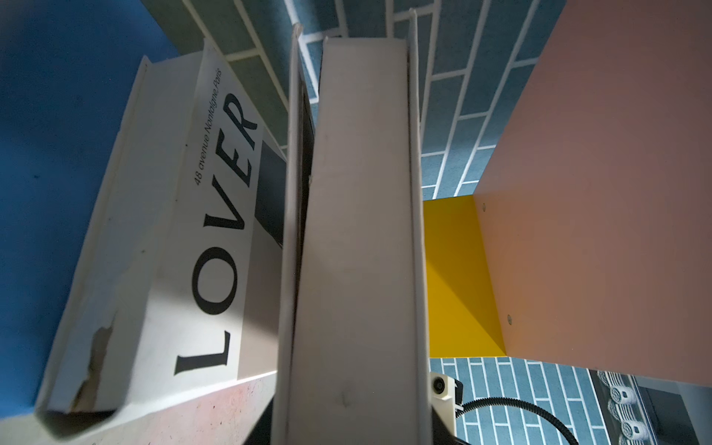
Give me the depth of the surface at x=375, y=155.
8.9 centimeters
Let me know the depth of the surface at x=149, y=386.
9.2 centimeters
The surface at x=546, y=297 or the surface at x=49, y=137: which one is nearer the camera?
the surface at x=49, y=137
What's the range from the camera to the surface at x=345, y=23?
22.5 centimeters
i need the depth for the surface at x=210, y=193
13.2 centimeters
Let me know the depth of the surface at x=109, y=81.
12.8 centimeters
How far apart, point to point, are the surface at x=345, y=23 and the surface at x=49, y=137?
22.5 centimeters
